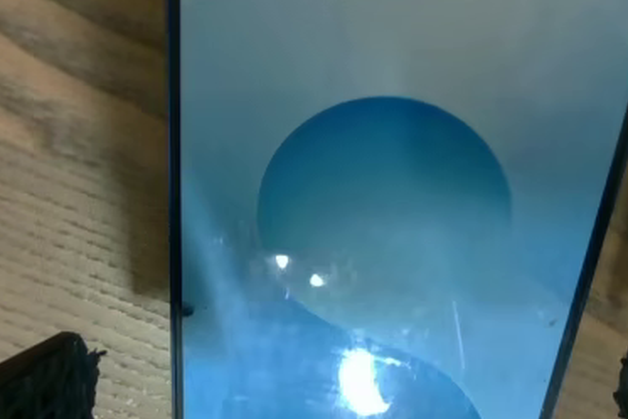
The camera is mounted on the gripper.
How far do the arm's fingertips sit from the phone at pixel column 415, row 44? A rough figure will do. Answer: Approximately 6 cm.
